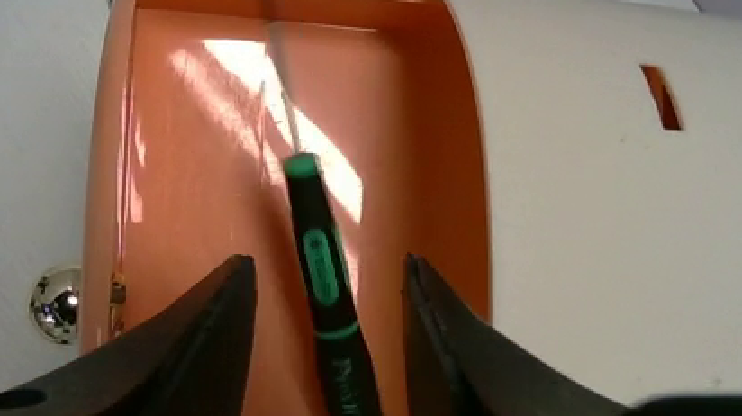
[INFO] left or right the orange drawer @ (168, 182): left
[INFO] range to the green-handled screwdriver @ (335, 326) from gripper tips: 5.6cm
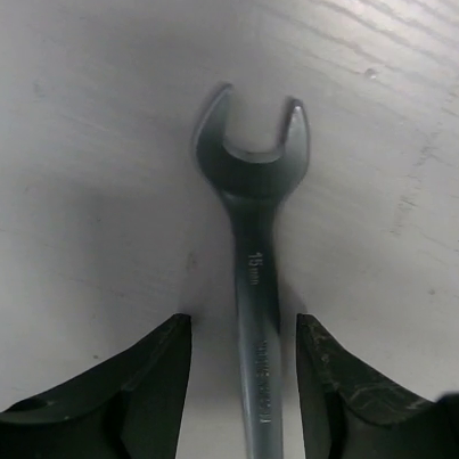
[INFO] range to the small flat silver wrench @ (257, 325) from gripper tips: 0.6cm
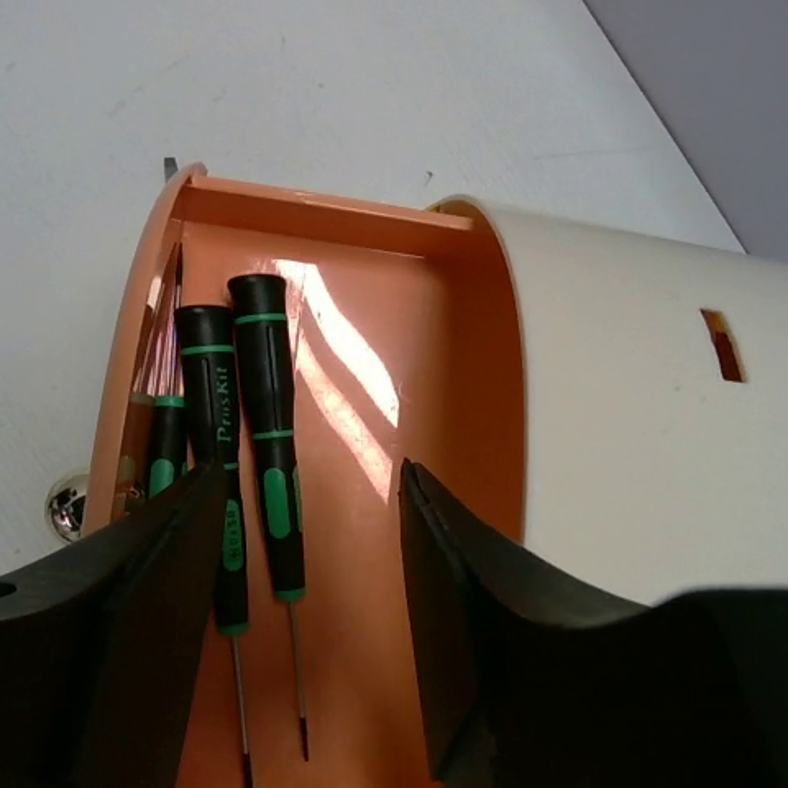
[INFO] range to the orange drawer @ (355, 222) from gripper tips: 8.4cm
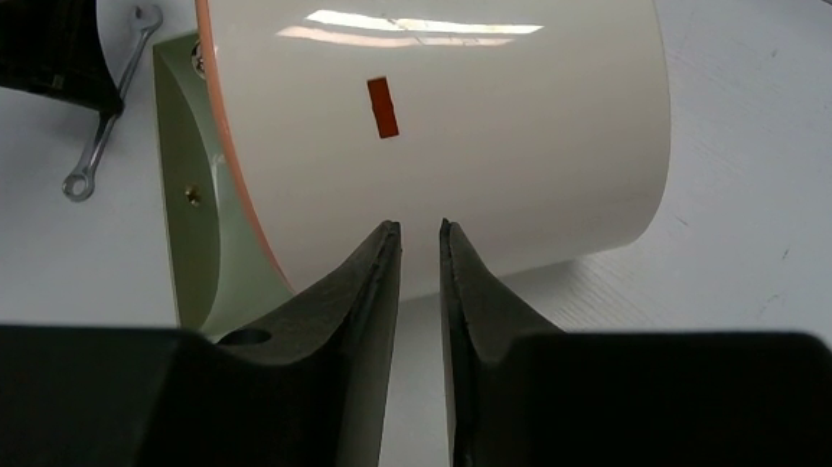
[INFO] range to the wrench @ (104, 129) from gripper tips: 44.8cm
